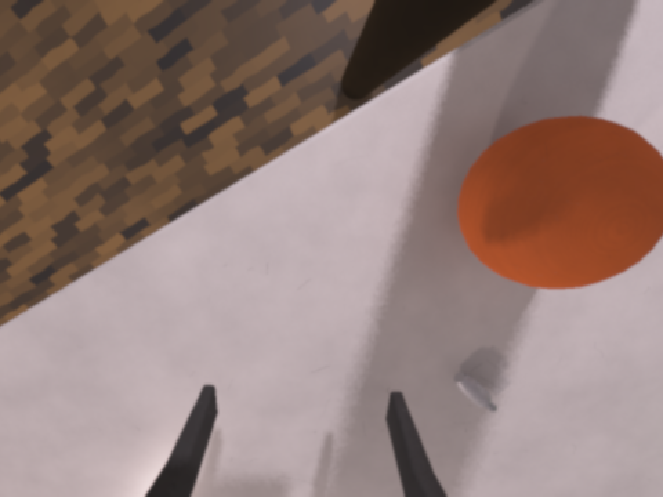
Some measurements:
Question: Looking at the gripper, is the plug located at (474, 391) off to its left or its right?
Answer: Hmm, right.

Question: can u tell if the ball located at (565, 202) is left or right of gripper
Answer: right

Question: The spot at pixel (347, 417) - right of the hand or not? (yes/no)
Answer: Yes.

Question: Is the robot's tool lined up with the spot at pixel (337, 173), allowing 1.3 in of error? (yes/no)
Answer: No.

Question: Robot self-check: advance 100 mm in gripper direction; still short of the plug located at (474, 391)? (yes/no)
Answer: No.

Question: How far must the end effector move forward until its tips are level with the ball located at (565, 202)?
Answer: It's 1.3 cm.

